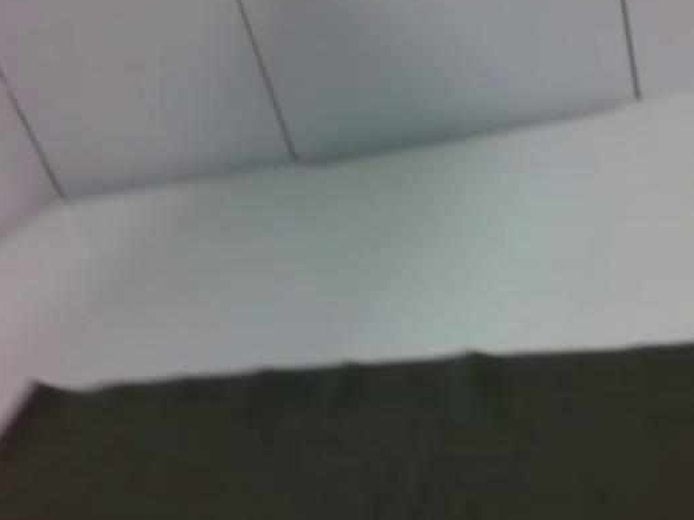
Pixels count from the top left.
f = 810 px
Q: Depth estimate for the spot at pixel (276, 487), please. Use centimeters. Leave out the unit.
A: 45.2
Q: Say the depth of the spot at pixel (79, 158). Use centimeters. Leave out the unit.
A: 105.6
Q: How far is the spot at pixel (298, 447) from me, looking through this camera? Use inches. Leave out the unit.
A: 18.7
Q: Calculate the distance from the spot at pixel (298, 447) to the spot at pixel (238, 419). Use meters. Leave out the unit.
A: 0.061
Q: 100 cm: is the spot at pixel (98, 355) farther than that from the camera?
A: no
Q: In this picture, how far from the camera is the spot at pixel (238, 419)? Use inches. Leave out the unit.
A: 20.5
